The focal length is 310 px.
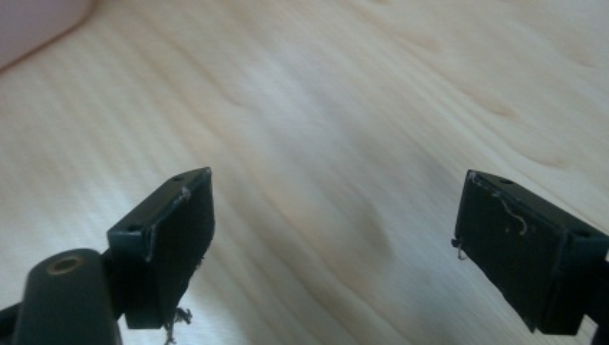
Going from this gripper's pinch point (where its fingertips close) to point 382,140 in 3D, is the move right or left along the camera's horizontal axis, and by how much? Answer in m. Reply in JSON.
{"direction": "right", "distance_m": 0.027}

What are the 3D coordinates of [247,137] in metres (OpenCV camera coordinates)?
(-0.024, -0.015, 0.134)

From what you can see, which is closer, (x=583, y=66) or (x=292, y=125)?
(x=292, y=125)

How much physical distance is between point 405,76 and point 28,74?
0.550 feet

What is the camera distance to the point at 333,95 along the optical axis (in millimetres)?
144

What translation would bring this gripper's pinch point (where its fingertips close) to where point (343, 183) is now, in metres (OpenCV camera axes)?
(0.008, -0.002, 0.021)

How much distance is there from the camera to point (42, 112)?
12.7cm

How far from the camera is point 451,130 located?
14.7cm

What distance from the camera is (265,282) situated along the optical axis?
4.68 inches

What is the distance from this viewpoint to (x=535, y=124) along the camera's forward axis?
0.502 feet

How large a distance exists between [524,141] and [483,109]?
0.025 m

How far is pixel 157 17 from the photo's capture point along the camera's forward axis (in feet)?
0.477

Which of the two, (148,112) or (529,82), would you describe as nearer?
(148,112)

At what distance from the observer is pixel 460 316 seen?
0.124m

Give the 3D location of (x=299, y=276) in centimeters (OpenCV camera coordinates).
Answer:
(-0.2, 4.1, 12.1)

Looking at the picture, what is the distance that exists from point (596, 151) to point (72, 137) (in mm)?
239

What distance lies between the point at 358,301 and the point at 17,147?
0.147 m

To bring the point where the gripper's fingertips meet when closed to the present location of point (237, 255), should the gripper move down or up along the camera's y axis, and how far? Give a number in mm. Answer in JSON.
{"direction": "down", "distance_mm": 25}

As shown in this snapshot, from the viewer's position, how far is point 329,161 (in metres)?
0.135

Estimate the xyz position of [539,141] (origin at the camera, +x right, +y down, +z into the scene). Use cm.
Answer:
(11.4, -1.5, 15.0)

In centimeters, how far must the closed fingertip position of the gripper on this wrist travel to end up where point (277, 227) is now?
2.8

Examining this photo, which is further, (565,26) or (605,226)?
(565,26)

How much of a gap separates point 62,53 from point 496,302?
212 mm

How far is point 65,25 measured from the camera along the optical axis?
5.40 inches

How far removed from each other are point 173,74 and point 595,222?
203mm
